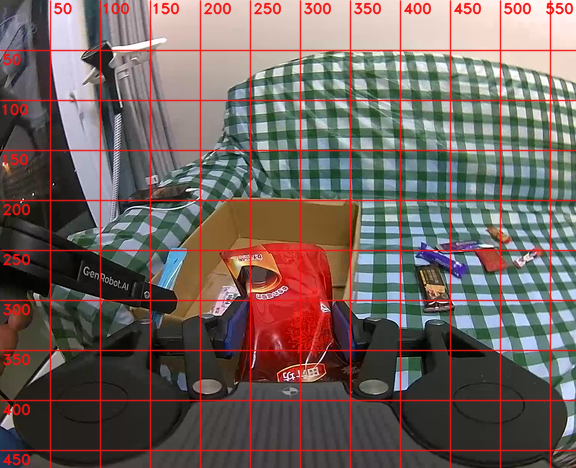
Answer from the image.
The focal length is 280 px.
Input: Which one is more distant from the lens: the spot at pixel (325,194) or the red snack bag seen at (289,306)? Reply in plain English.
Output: The farther one is the spot at pixel (325,194).
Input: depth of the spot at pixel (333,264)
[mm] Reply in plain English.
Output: 529 mm from the camera.
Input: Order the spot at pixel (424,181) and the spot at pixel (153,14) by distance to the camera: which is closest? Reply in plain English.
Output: The spot at pixel (424,181), it seems.
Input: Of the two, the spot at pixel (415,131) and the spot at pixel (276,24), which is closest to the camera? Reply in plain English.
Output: The spot at pixel (415,131), it seems.
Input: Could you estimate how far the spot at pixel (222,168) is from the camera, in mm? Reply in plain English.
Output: I'd say 734 mm.
